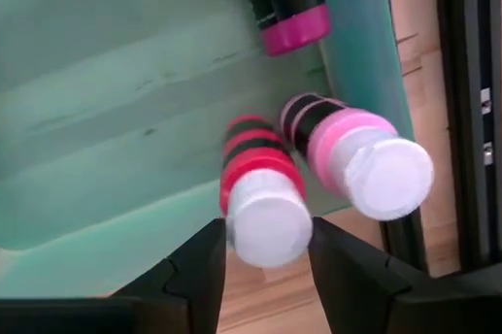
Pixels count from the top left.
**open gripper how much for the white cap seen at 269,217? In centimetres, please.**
I'd say 2.4 cm.

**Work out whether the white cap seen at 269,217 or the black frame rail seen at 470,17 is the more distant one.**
It's the black frame rail.

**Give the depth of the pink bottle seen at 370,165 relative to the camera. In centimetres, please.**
Looks like 9.3 cm.

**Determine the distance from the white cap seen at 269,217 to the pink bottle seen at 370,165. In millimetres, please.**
My estimate is 34 mm.

